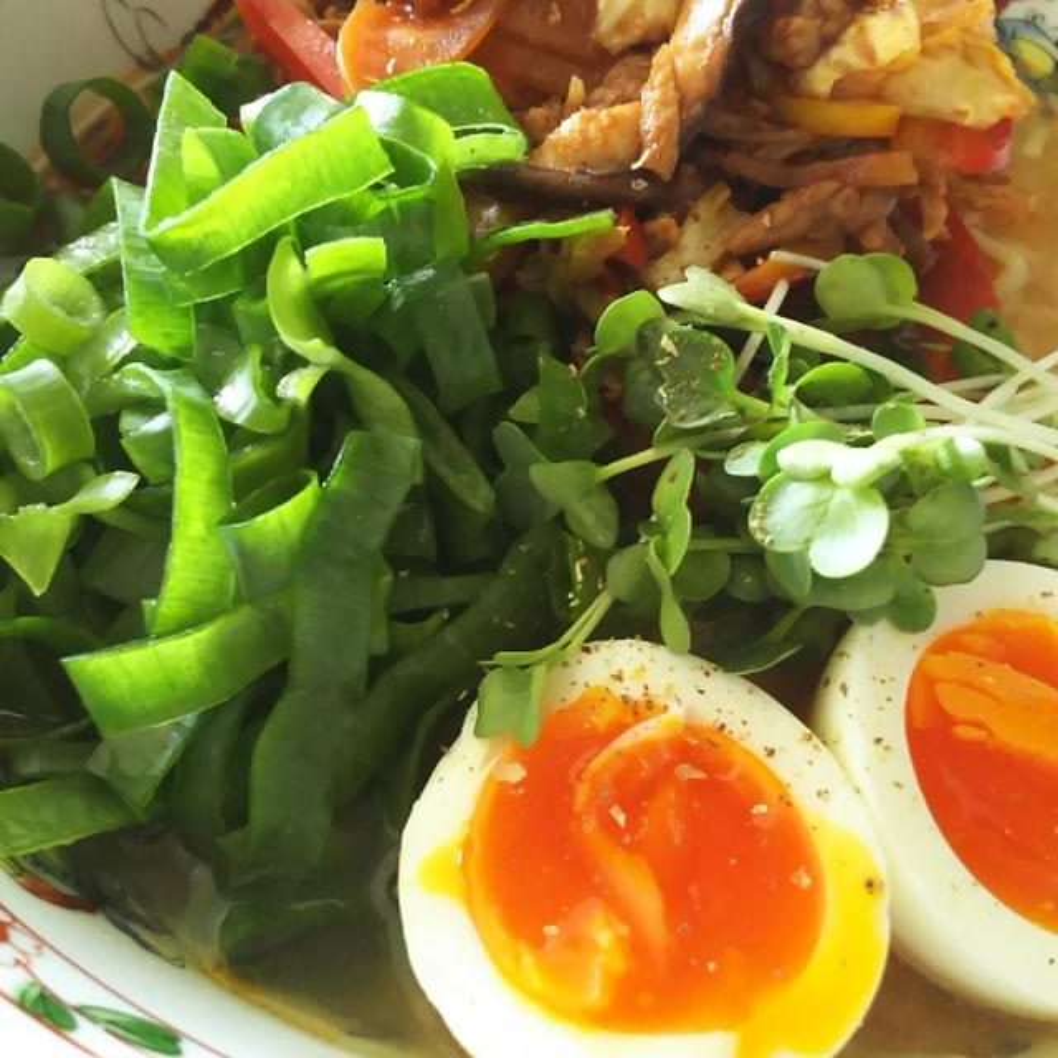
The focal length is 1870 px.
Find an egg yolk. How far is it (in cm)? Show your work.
Pixel: (640, 870)
Edge pixels: (485, 791), (809, 956)
Span in pixels = sqrt((809 - 485)^2 + (956 - 791)^2) = 364 px
Actual span: about 3.8 cm
Distance = focal length * actual span / span in pixels = 1870 * 3.8 / 364 = 19.5 cm
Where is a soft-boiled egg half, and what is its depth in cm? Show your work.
Pixel: (962, 779)
Edge pixels: (943, 590), (986, 1004)
Span in pixels = sqrt((986 - 943)^2 + (1004 - 590)^2) = 416 px
Actual span: about 4.6 cm
Distance = focal length * actual span / span in pixels = 1870 * 4.6 / 416 = 20.7 cm
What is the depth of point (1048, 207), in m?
0.281
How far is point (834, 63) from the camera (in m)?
0.224
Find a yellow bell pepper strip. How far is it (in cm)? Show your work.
Pixel: (838, 116)
Edge pixels: (772, 106), (898, 121)
Span in pixels = sqrt((898 - 772)^2 + (121 - 106)^2) = 127 px
Actual span: about 1.6 cm
Distance = focal length * actual span / span in pixels = 1870 * 1.6 / 127 = 23.6 cm
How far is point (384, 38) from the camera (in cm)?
23.7
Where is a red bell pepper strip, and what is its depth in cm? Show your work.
Pixel: (954, 290)
Edge pixels: (939, 381), (957, 214)
Span in pixels = sqrt((957 - 939)^2 + (381 - 214)^2) = 168 px
Actual span: about 2.2 cm
Distance = focal length * actual span / span in pixels = 1870 * 2.2 / 168 = 24.5 cm
